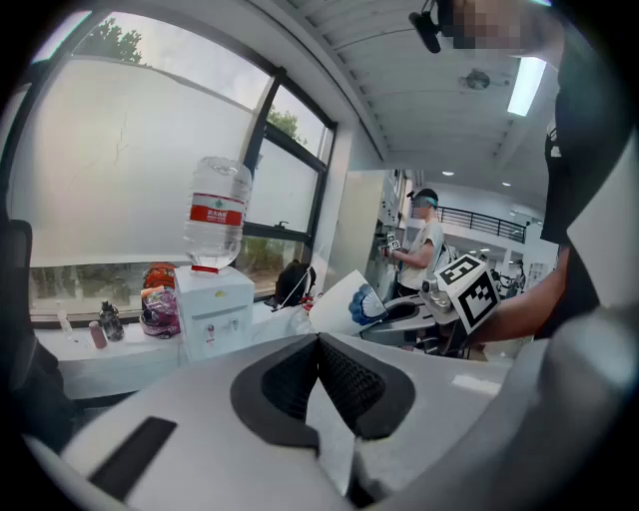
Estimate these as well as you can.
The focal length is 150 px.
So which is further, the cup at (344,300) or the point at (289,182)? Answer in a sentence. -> Of the cup at (344,300) and the point at (289,182), the one with the larger depth is the point at (289,182).
